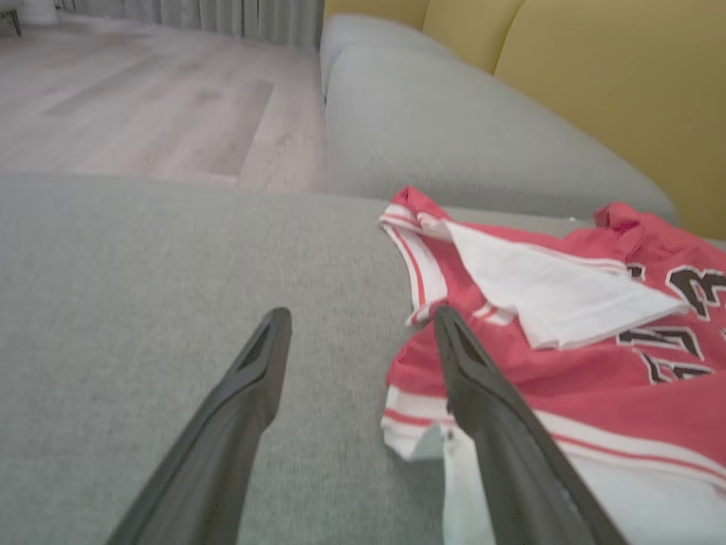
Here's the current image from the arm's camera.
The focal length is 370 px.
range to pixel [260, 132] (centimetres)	143
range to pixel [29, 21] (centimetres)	217
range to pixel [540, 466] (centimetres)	6
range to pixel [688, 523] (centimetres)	12
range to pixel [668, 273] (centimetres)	26
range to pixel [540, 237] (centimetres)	30
